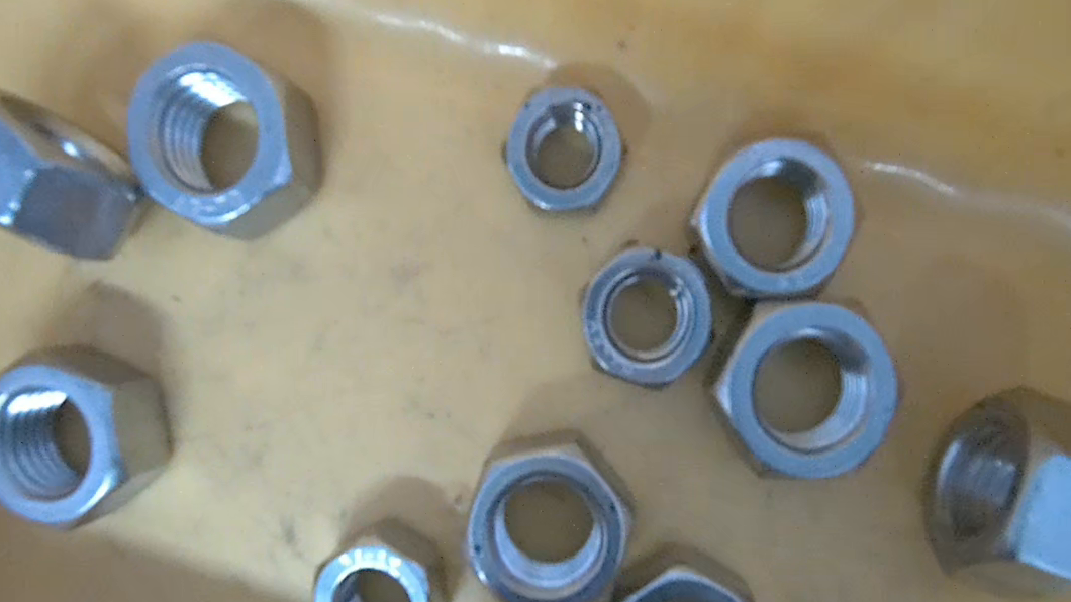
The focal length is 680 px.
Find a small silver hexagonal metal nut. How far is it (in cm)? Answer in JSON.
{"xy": [559, 588], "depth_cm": 10.3}
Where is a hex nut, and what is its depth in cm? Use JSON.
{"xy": [73, 377], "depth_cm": 10.3}
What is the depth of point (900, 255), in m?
0.10
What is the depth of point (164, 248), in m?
0.11
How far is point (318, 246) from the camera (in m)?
0.11
